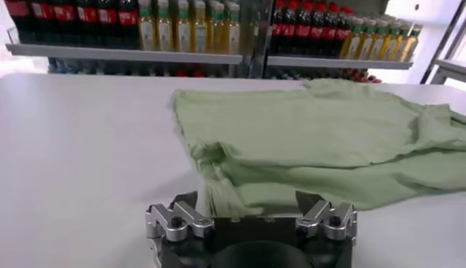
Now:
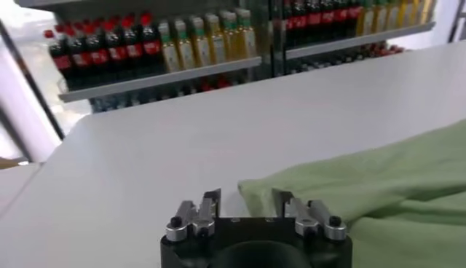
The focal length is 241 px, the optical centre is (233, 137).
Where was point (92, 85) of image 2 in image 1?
[50, 43]
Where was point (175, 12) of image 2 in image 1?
out of view
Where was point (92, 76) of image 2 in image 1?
[52, 32]
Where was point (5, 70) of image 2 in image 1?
out of view
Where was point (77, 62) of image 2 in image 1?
[36, 12]
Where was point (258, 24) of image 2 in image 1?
[246, 22]
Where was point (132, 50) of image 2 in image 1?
[104, 16]
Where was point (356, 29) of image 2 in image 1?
[341, 51]
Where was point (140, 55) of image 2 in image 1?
[113, 23]
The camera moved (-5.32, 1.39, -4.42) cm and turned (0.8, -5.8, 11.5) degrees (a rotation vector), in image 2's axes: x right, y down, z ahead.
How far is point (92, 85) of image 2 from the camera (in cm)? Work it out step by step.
Match in image 1: (50, 43)
Lens distortion: small
Corrected for the turn = (50, 43) rotated by (-0.8, 5.8, -11.5) degrees = (73, 86)
Shift in x = 73 − 92 = -19 px
Pixels from centre = 73 − 233 = -160 px
Depth = (focal length × move right − pixels from centre × move ahead) / shift = (241 × (-5.32) − (-160) × (-4.42)) / (-19) = (-1282.12 − 707.2) / (-19) = -1989.32 / (-19) = 104.7 cm
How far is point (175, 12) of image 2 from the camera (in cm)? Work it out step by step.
Match in image 1: out of view, so can't triangulate
Estimated depth ≈ 125.4 cm
